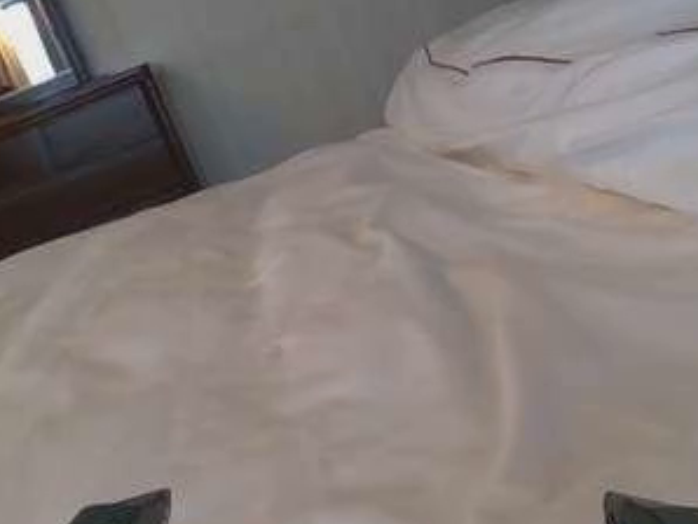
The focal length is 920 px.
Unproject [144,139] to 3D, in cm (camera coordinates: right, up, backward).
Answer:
(-66.1, 39.5, -298.2)

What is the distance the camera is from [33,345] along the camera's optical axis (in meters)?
0.885

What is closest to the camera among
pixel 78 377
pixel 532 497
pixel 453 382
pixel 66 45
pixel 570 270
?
pixel 532 497

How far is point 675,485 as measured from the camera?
328 mm

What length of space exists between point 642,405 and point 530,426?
4.9 cm

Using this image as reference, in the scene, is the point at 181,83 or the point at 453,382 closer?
the point at 453,382

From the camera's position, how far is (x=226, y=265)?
0.901m

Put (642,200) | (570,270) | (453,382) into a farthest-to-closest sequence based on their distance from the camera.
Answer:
1. (642,200)
2. (570,270)
3. (453,382)

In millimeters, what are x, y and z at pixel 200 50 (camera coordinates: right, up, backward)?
(-544, 773, -3390)

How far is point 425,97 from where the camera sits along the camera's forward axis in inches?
50.00

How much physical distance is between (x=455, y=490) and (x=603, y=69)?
0.429 meters

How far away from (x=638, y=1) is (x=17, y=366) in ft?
2.086

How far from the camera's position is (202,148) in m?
3.460

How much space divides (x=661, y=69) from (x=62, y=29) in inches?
117.64

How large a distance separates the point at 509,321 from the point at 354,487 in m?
0.147

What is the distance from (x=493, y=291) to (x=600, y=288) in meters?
0.067

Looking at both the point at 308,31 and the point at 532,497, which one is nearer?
the point at 532,497

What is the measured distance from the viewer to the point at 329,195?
912 millimetres

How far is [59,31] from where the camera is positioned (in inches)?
128.40

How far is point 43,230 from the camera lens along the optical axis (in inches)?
117.96

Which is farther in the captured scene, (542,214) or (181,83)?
(181,83)

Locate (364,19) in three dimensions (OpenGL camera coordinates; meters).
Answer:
(0.056, 0.897, -3.449)

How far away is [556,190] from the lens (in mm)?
775
